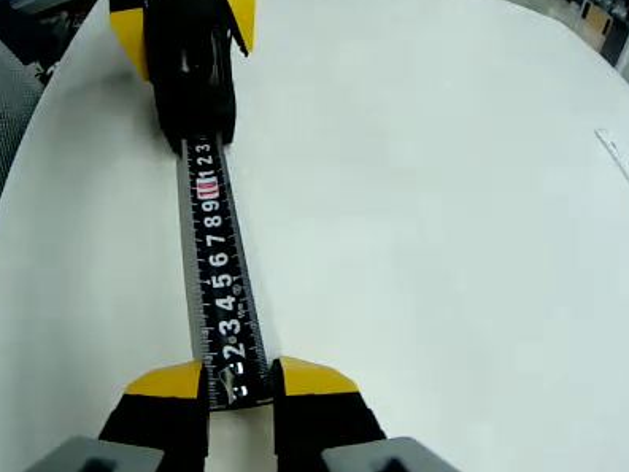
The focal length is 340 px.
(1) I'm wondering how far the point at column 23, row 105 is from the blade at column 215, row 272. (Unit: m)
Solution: Close to 0.259 m.
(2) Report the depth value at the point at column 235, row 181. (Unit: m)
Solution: Looks like 0.179 m.
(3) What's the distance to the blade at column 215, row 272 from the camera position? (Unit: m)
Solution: 0.134 m or so.
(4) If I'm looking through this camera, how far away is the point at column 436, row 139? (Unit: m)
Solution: It's about 0.221 m away.
